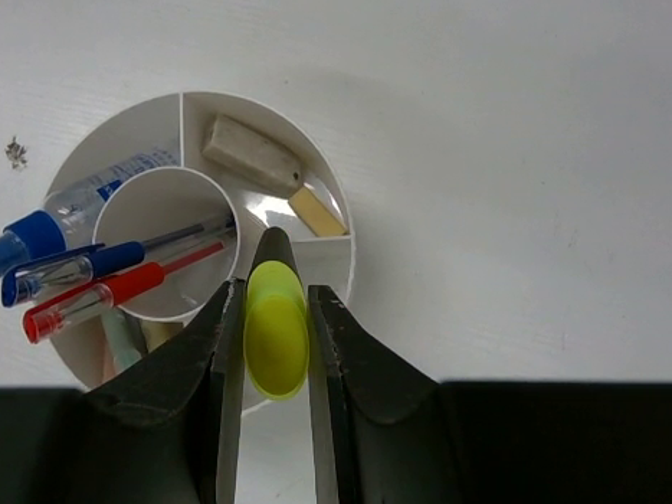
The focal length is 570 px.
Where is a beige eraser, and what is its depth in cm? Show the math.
Location: (233, 146)
Edge pixels: (207, 132), (301, 183)
Size in pixels = √((301 − 207)² + (183 − 132)²) = 107 px
Real size ≈ 5.1 cm
Distance from the camera = focal length × real size / size in pixels = 570 × 5.1 / 107 = 27.2 cm
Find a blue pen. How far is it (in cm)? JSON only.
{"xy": [74, 268], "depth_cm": 21.1}
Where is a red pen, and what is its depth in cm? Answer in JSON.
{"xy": [87, 301], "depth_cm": 20.7}
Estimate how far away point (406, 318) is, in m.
0.317
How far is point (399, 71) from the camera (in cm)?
34.4
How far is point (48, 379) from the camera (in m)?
0.345
